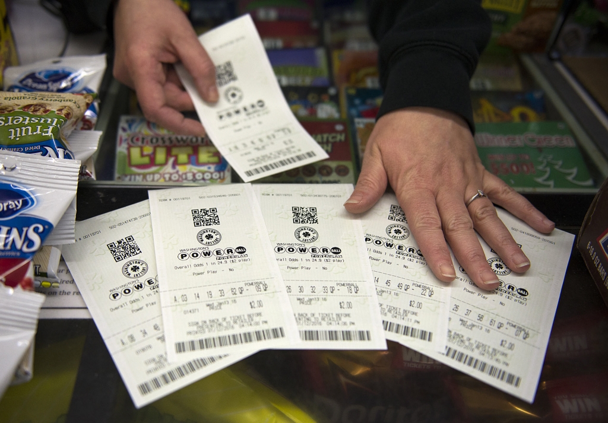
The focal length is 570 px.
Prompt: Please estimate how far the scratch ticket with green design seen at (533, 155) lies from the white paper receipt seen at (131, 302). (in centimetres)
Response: 37.2 centimeters

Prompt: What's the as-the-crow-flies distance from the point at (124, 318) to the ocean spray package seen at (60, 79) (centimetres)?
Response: 24.9 centimeters

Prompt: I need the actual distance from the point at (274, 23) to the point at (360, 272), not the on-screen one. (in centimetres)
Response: 40.0 centimeters

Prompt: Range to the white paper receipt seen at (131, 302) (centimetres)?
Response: 37.2 centimeters

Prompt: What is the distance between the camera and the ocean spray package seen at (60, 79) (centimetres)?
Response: 50.0 centimeters

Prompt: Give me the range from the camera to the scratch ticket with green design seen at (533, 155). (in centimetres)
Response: 52.0 centimeters

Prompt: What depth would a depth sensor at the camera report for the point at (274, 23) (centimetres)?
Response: 68.2 centimeters

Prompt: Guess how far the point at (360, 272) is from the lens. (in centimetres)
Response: 39.3 centimeters

